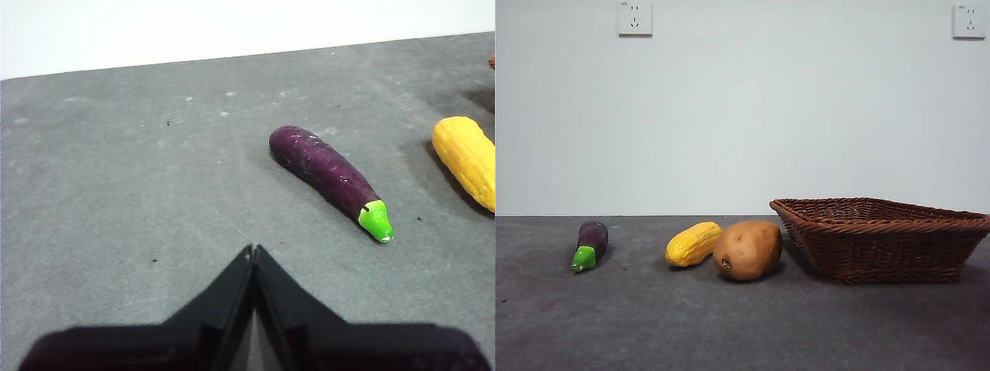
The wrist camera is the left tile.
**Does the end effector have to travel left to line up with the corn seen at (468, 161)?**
No

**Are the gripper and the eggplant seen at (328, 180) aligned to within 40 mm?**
No

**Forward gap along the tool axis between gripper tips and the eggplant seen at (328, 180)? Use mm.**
Approx. 174 mm

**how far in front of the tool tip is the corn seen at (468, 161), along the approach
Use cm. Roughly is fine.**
Approx. 18 cm

